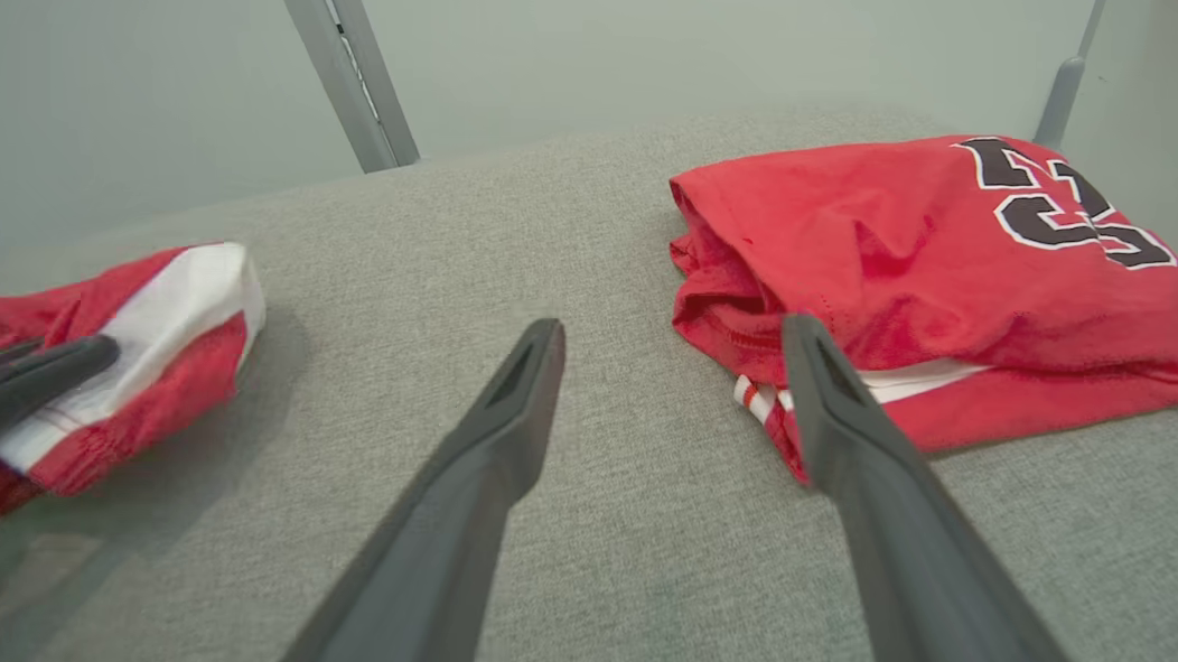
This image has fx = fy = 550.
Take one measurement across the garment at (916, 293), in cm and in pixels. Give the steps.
Actual size ≈ 21.0 cm
Opposite edges: (683, 335), (1168, 249)
Apparent size = sqrt((1168 - 683)^2 + (335 - 249)^2) = 493 px
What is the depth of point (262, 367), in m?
0.231
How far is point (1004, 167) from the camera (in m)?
0.253
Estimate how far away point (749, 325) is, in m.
0.188
